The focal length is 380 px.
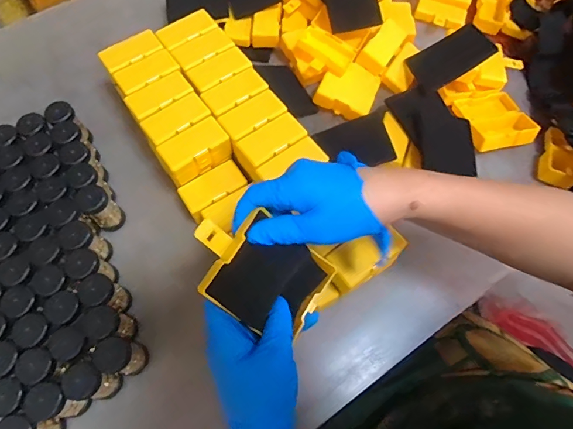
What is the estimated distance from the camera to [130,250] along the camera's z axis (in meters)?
0.483

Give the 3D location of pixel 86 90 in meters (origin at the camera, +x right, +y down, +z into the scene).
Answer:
(-0.305, -0.189, 0.580)

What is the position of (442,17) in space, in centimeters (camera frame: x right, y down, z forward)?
(25.7, -32.5, 64.1)

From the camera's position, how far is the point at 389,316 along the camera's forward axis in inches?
17.63

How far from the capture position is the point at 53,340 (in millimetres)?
378

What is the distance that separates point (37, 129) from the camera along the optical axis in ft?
1.580

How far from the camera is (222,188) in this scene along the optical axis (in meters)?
0.477

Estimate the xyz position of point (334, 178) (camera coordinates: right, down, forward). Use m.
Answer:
(0.036, -0.027, 0.287)

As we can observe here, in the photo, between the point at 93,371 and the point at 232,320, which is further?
the point at 93,371

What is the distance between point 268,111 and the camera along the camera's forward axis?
18.71 inches

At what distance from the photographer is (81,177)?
44.8cm

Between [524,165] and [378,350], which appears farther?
[524,165]

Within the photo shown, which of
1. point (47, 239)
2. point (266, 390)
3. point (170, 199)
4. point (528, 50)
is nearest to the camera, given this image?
point (266, 390)

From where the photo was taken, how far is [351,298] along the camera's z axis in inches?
17.60

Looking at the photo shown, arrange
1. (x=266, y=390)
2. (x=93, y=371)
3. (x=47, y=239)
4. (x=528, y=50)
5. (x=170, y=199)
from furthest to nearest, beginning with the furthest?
1. (x=528, y=50)
2. (x=170, y=199)
3. (x=47, y=239)
4. (x=93, y=371)
5. (x=266, y=390)

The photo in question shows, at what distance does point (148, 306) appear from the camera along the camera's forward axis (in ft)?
1.480

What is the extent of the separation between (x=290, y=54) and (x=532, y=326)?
59.4 cm

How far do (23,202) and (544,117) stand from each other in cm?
68.3

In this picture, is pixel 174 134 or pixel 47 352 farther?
pixel 174 134

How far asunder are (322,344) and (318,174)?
0.720ft

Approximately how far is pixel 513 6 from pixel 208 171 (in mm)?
558

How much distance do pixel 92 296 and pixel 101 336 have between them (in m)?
0.043

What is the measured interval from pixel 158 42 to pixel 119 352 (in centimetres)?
39.9
